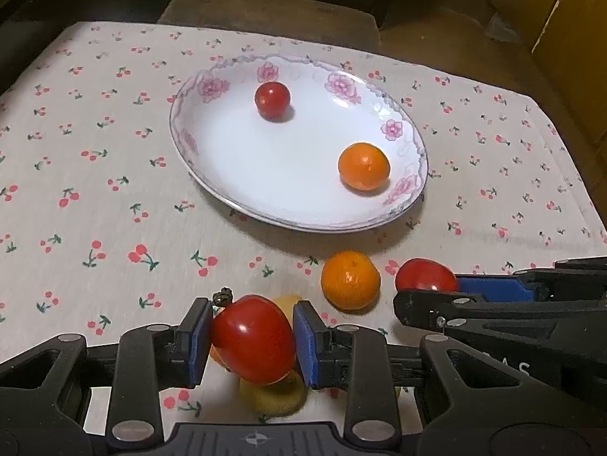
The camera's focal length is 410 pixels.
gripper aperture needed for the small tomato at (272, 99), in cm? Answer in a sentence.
Edge to edge, the small tomato at (272, 99) spans 2.8 cm.

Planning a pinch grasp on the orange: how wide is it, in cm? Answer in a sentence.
For the orange, the width is 3.6 cm.

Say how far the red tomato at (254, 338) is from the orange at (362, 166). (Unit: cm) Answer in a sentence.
The estimated distance from the orange to the red tomato at (254, 338) is 16.4 cm.

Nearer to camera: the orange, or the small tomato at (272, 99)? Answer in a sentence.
Looking at the orange and the small tomato at (272, 99), what sits nearer the lens is the orange.

